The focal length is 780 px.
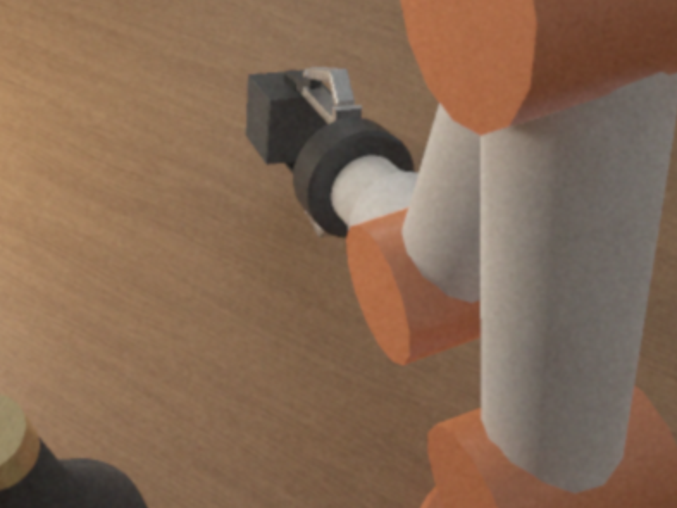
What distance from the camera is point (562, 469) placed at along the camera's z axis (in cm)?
36.0

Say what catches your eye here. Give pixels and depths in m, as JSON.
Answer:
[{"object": "cube", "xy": [279, 117], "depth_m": 0.643}]

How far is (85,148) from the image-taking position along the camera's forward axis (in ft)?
2.51

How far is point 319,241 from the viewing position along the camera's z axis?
699 millimetres

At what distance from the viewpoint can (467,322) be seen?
43.3 cm

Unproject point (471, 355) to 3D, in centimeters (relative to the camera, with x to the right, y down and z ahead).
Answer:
(10.4, 8.1, 63.3)

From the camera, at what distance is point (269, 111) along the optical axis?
636mm

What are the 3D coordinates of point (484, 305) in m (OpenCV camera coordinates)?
(0.062, 0.022, 0.343)

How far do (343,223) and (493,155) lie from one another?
0.921 ft

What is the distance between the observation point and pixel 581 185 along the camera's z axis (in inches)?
10.80

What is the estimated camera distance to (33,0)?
915 mm

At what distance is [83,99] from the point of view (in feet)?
2.66
